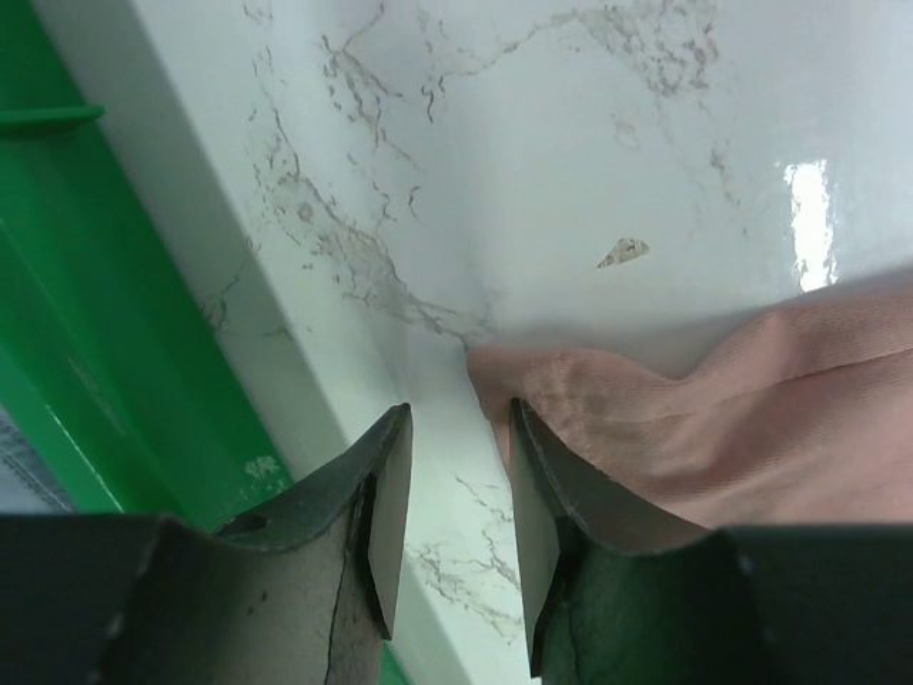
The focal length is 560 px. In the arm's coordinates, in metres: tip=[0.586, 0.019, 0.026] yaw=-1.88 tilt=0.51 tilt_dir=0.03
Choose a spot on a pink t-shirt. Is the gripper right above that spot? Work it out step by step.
Pink t-shirt: pixel (742, 414)
Going straight down, the gripper lands at: (463, 402)
Gap right in the image ≈ 0.071 m
Gap up in the image ≈ 0.005 m (as if seen from straight overhead; perspective puts the point's pixel below the landing spot)
Image right, in the arm's axes = (cos(yaw), sin(yaw)) = (cos(-1.88), sin(-1.88)) = (-0.304, -0.953)
Image up, in the arm's axes = (-sin(yaw), cos(yaw)) = (0.953, -0.304)
Move = gap right × image right + gap up × image up = 0.071 × (-0.304, -0.953) + 0.005 × (0.953, -0.304) = (-0.017, -0.069) m
New position = tip + move = (0.586, 0.019) + (-0.017, -0.069) = (0.569, -0.050) m
Length of the move = √((-0.017)² + (-0.069)²) = 0.071 m
Lined up (within 0.02 m)? 0.071 ≥ 0.02, so no
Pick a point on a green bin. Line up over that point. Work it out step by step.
Green bin: pixel (86, 314)
Going straight down, the gripper lands at: (463, 402)
Gap right in the image ≈ -0.073 m
Gap up in the image ≈ 0.037 m
Image right, in the arm's axes = (cos(yaw), sin(yaw)) = (cos(-1.88), sin(-1.88)) = (-0.304, -0.953)
Image up, in the arm's axes = (-sin(yaw), cos(yaw)) = (0.953, -0.304)
Move = gap right × image right + gap up × image up = -0.073 × (-0.304, -0.953) + 0.037 × (0.953, -0.304) = (0.057, 0.058) m
New position = tip + move = (0.586, 0.019) + (0.057, 0.058) = (0.643, 0.077) m
Length of the move = √(0.057² + 0.058²) = 0.081 m
Lined up already (within 0.02 m)? 0.081 ≥ 0.02, so no
